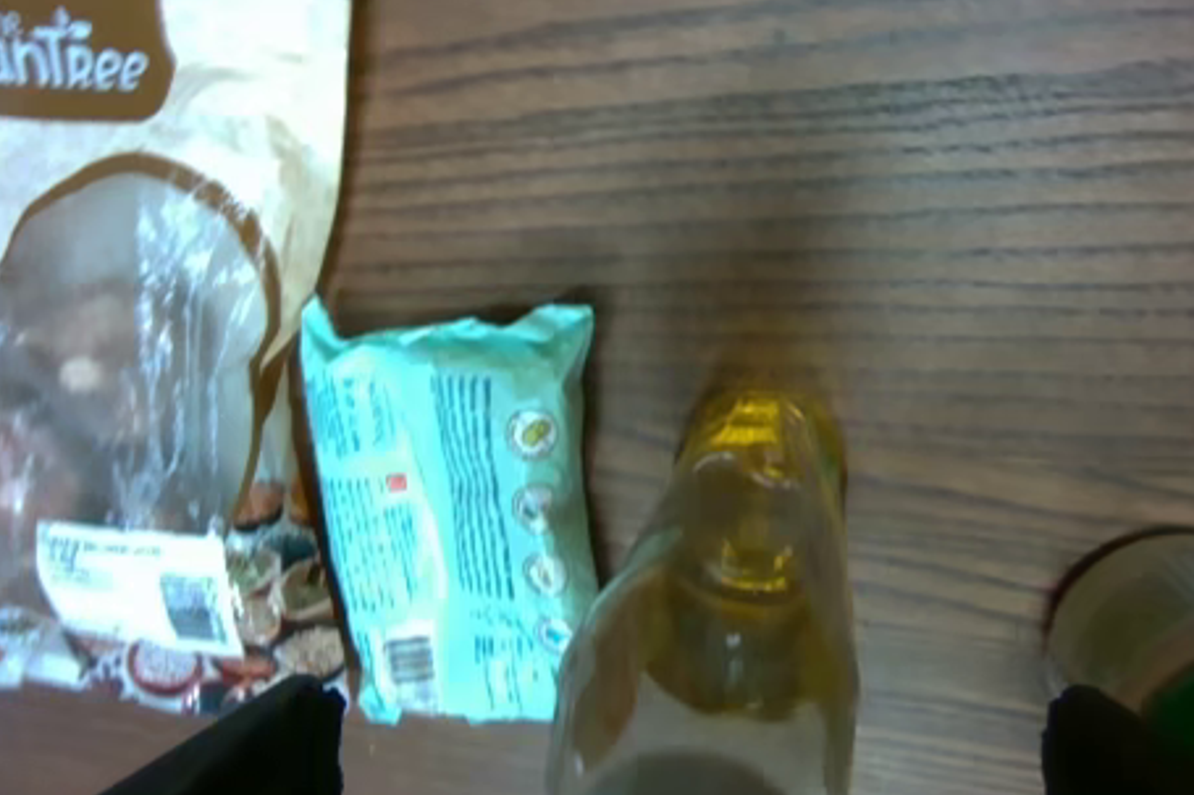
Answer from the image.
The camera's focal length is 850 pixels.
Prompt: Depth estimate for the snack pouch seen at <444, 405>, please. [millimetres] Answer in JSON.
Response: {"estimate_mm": 210}

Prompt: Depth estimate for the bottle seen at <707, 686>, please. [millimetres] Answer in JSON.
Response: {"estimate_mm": 106}

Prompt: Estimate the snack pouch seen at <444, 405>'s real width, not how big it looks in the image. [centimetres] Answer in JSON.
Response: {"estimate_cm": 7.0}

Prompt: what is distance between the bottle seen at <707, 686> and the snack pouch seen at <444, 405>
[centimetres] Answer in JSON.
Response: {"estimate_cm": 12.8}

